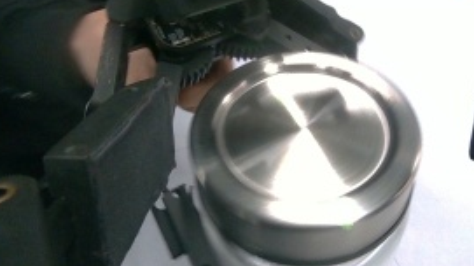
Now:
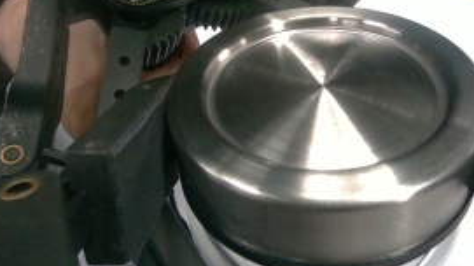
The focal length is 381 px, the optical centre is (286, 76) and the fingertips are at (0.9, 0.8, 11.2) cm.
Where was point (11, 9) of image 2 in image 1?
[88, 25]
